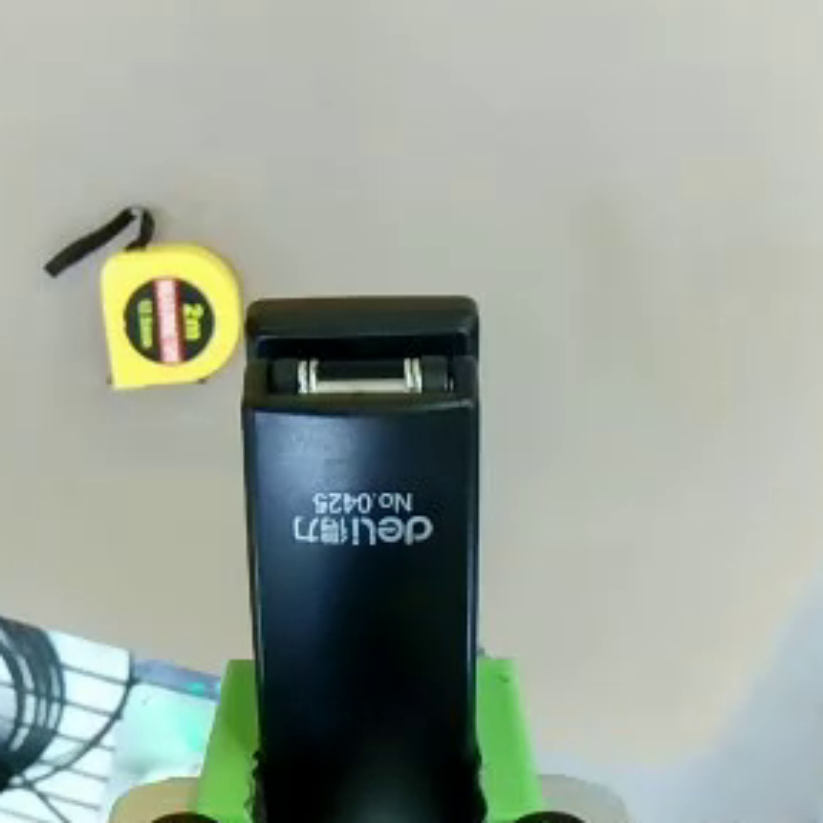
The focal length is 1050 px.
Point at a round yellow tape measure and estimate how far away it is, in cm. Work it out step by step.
Position in the image: (170, 296)
Endpoints: (111, 221), (202, 380)
Size in pixels = sqrt((202 - 111)**2 + (380 - 221)**2) = 183 px
True size ~ 8.4 cm
Distance = focal length * true size / size in pixels = 1050 * 8.4 / 183 = 48.2 cm
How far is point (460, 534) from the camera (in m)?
0.14
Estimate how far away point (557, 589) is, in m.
0.50
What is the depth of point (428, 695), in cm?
13.9
